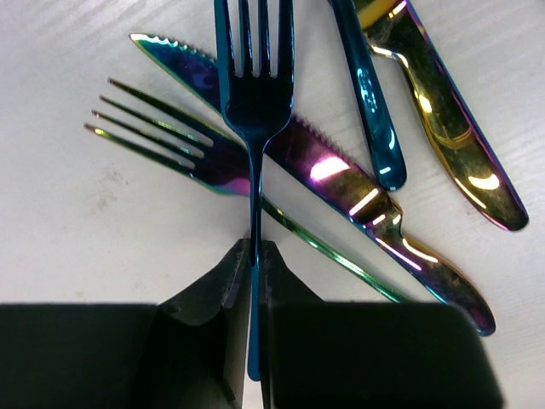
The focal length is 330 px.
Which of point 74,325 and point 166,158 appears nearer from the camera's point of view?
point 74,325

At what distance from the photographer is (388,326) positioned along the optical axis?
0.106 ft

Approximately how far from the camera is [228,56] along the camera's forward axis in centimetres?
10.6

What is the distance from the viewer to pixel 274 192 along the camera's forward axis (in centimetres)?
13.7

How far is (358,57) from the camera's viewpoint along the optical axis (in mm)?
106

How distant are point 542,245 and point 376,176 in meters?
0.09

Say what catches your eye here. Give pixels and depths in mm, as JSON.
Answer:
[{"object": "slim dark-blue metal fork", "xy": [253, 101], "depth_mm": 110}, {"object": "white worktop", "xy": [77, 230], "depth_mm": 148}, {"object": "gold knife", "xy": [446, 127], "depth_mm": 120}, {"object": "rainbow-sheened serrated knife", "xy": [341, 180], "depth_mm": 132}, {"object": "rainbow fork", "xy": [209, 161], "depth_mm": 129}]

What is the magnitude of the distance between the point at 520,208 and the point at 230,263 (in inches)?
4.80

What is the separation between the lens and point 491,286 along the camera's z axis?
168mm

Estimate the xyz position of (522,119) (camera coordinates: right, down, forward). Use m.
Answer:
(0.094, -0.033, 0.121)

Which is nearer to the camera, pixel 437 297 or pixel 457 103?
pixel 457 103

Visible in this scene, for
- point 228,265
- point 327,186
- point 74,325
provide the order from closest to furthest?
1. point 74,325
2. point 228,265
3. point 327,186

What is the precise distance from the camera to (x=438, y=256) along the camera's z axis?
0.15m

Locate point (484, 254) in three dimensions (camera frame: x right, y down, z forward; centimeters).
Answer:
(10.2, 2.1, 15.6)

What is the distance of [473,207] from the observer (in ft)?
0.47

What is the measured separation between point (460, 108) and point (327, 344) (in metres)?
0.12

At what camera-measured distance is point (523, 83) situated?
0.376 feet

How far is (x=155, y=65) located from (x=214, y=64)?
2.0cm
